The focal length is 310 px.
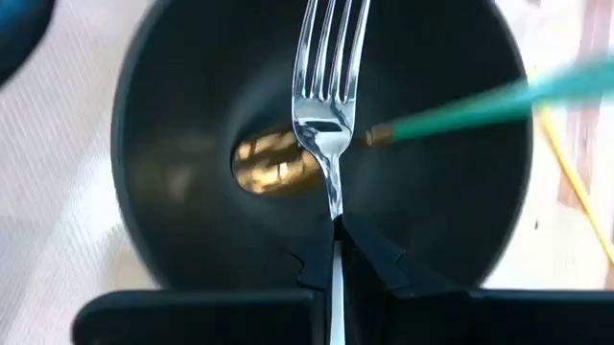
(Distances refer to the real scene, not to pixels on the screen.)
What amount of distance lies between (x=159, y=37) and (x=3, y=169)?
104mm

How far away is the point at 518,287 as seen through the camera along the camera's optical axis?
0.752ft

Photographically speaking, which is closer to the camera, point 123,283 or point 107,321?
point 107,321

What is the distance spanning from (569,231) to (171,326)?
31.6 cm

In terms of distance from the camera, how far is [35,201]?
0.139m

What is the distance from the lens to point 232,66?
0.459 ft

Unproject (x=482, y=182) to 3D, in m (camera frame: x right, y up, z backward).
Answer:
(0.078, -0.003, -0.139)

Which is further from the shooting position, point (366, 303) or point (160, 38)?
point (160, 38)

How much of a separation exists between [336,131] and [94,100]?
4.71 inches

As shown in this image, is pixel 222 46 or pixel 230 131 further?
pixel 230 131

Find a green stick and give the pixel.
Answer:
(460, 109)

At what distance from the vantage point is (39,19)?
0.144 meters

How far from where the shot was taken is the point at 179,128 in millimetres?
122

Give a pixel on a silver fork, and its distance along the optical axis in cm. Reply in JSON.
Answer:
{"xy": [326, 96], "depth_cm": 12.5}

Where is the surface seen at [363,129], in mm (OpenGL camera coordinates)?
(31, 26, -178)

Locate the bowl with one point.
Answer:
[192,220]

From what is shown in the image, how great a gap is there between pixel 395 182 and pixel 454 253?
0.049 meters

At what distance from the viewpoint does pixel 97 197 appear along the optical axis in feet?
0.481

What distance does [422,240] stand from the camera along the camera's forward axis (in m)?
0.146

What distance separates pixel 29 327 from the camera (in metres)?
0.135
